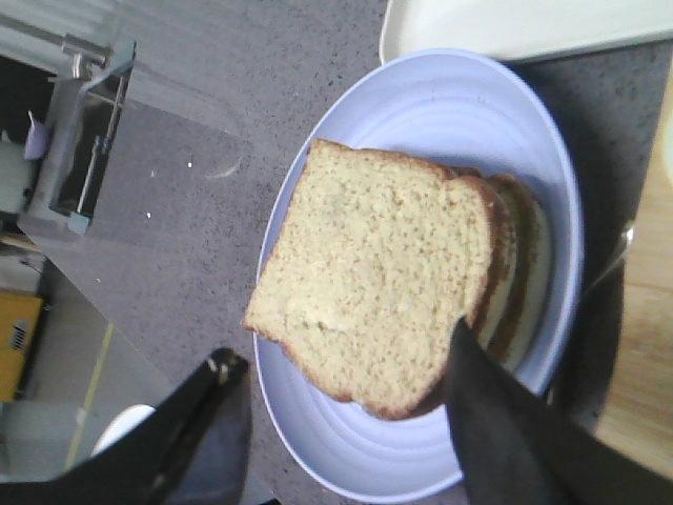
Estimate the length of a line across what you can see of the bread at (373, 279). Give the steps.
Physical size ≈ 11.1 cm
Edges: (328, 394), (421, 160)
Size in pixels = √((421 - 328)² + (394 - 160)²) = 252 px
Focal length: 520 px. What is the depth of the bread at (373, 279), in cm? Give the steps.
Distance = focal length × physical size / size in pixels = 520 × 11.1 / 252 = 22.9 cm
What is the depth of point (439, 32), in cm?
31.4
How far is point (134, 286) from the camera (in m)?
0.646
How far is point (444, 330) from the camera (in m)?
0.192
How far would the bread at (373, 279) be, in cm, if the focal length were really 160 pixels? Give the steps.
Distance = focal length × physical size / size in pixels = 160 × 11.1 / 252 = 7.0 cm
